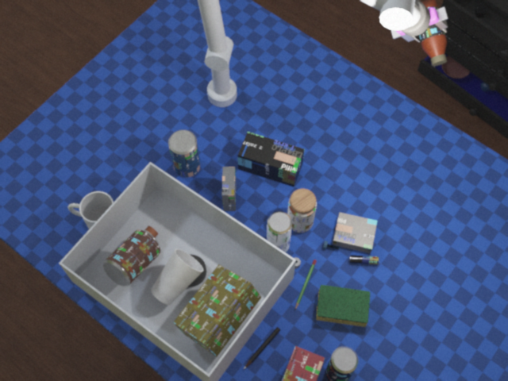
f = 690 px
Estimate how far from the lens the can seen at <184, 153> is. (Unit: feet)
5.2
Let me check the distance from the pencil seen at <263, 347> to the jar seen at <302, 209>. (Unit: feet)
1.0
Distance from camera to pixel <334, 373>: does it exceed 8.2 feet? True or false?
False
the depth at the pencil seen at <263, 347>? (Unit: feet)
4.9
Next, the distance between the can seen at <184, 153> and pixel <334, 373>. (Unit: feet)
1.9
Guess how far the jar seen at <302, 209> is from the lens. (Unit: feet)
5.0
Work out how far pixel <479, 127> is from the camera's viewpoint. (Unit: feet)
8.4
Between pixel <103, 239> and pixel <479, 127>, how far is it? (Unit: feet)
5.2
